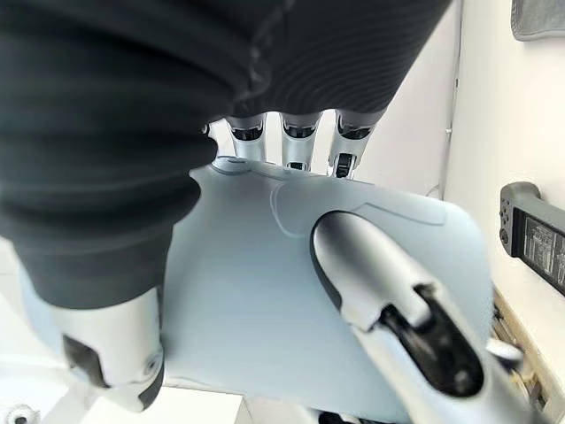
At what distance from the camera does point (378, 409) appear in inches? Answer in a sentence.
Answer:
The depth of point (378, 409) is 3.3 inches.
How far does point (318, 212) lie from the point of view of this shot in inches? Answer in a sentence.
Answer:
The z-distance from the camera to point (318, 212) is 3.9 inches.
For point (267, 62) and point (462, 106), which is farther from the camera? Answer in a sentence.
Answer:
Of point (267, 62) and point (462, 106), the one sitting further away is point (462, 106).
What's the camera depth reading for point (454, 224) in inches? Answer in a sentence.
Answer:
The camera is separated from point (454, 224) by 3.9 inches.
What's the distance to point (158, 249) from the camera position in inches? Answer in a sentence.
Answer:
Point (158, 249) is at a depth of 2.4 inches.
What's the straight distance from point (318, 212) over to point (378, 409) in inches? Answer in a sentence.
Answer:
A straight line from point (318, 212) to point (378, 409) would be 2.5 inches long.
